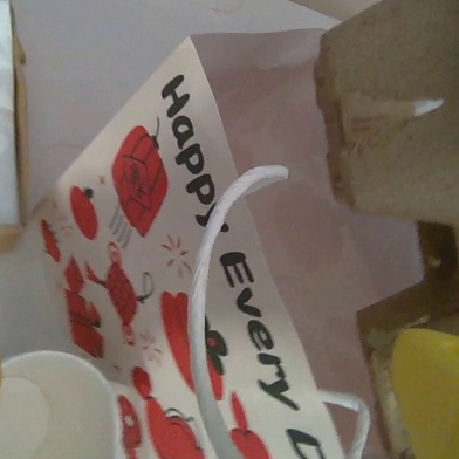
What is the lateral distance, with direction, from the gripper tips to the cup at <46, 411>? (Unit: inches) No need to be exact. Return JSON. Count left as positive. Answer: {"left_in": 4}
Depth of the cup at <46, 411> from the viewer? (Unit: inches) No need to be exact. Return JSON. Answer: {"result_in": 13}
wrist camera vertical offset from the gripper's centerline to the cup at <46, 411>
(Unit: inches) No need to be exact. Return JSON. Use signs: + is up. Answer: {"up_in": -9}
